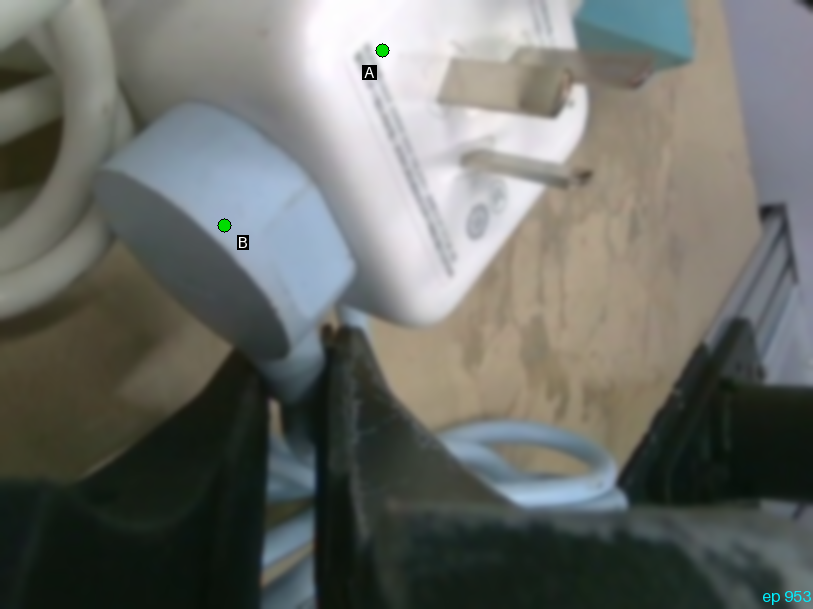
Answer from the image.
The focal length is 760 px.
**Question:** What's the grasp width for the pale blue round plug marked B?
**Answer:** From the image, the width of the pale blue round plug marked B is estimated at 0.033 metres.

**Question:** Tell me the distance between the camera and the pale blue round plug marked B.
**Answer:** The pale blue round plug marked B is at a depth of 0.091 metres.

